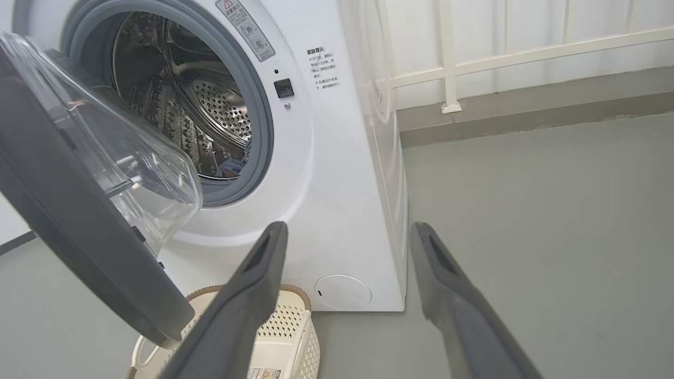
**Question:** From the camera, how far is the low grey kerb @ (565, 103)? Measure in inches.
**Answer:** 36.5 inches

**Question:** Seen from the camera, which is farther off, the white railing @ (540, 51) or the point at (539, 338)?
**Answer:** The white railing @ (540, 51)

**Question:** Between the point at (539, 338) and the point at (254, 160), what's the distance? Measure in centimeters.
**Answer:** 51.7 centimeters

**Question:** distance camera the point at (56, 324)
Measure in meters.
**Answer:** 0.805 meters

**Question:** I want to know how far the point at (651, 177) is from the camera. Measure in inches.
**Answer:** 26.7 inches

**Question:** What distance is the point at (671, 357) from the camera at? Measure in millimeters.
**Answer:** 402 millimeters

